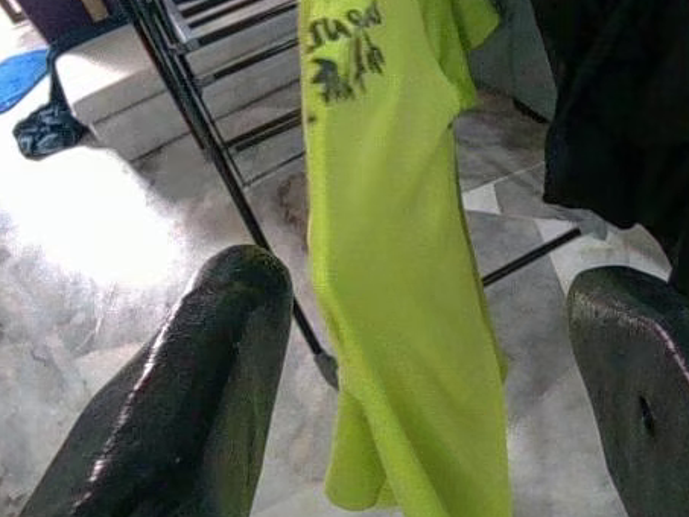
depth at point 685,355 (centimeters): 7
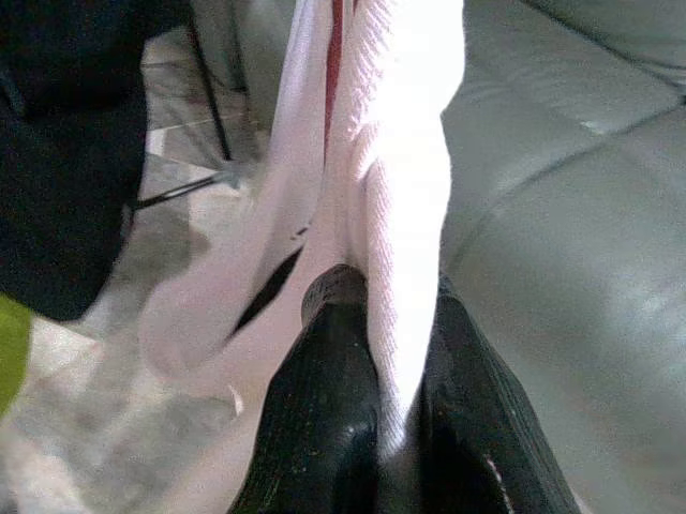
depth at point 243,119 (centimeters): 115
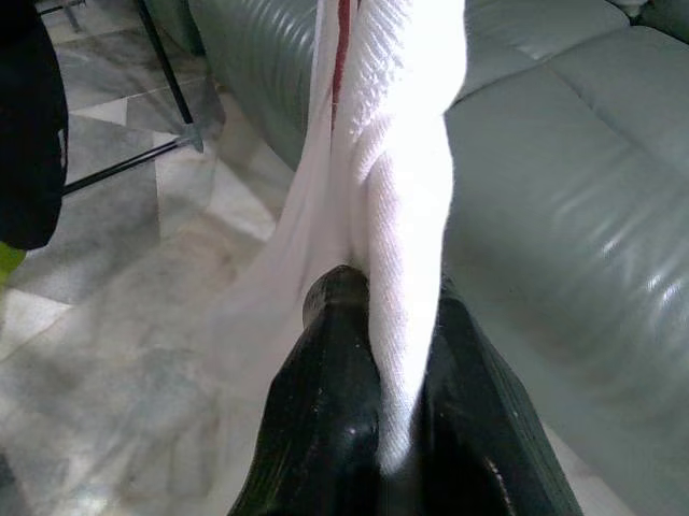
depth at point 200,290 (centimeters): 82
